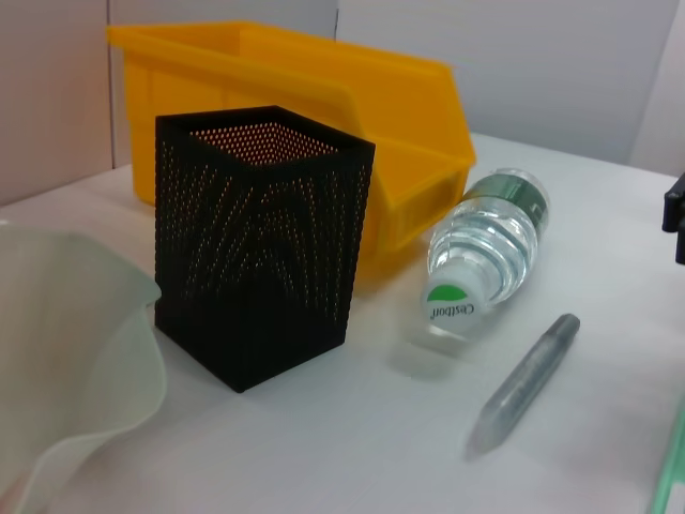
Q: Give the depth of point (x=316, y=402) relative to the camera. I need it in mm. Digits only.
A: 298
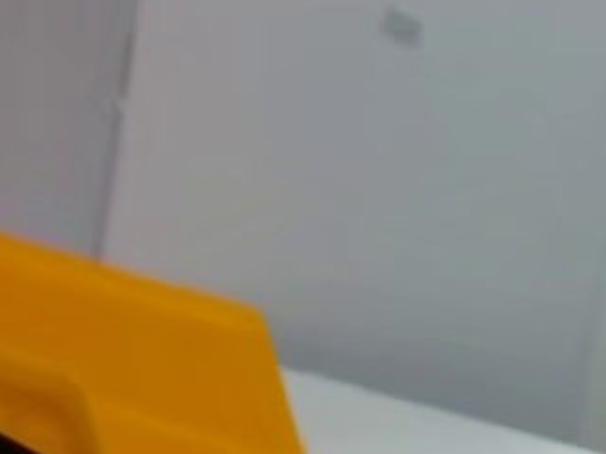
Q: Give the depth of point (x=446, y=46) relative to the camera. I need it in mm. Digits only.
A: 886
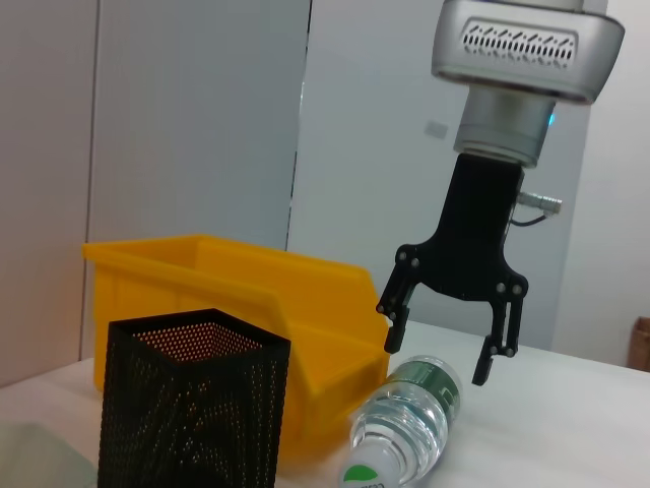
Q: Give the depth of point (x=93, y=157) relative to the camera. I need it in mm. Digits only.
A: 548
